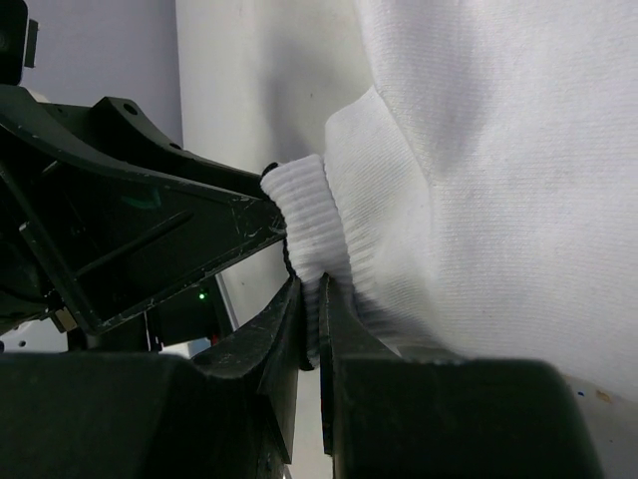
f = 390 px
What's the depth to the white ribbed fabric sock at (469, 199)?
approximately 91 mm
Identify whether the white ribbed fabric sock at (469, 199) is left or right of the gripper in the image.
right
